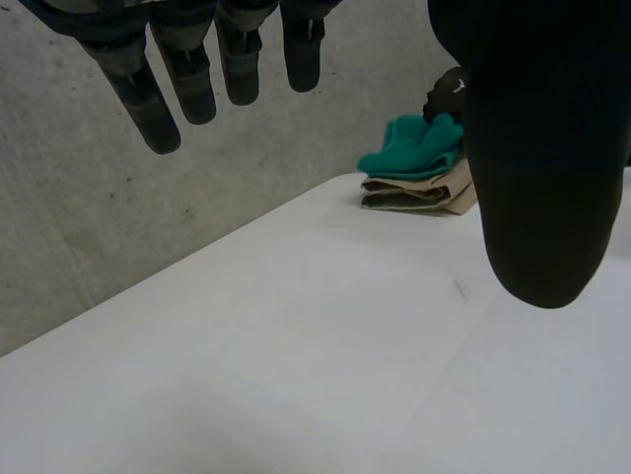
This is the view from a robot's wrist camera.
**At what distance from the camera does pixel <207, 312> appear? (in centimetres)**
50.6 centimetres

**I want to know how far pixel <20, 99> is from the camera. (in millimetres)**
528 millimetres

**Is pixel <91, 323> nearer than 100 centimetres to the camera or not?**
yes

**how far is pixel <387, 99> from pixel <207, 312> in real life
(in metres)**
0.892 metres

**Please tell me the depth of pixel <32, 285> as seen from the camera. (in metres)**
0.561 metres

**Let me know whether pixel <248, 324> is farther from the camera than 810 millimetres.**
no

